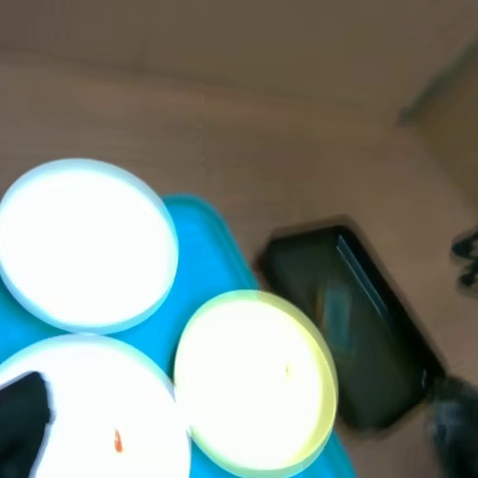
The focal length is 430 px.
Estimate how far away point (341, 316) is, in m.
0.588
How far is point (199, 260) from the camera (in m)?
0.529
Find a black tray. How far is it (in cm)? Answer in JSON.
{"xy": [320, 270], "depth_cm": 62.0}
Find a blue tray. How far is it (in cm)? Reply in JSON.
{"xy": [4, 329], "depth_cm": 38.5}
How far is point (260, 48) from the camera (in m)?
0.725
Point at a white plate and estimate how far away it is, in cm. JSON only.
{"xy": [84, 226], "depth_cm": 46.5}
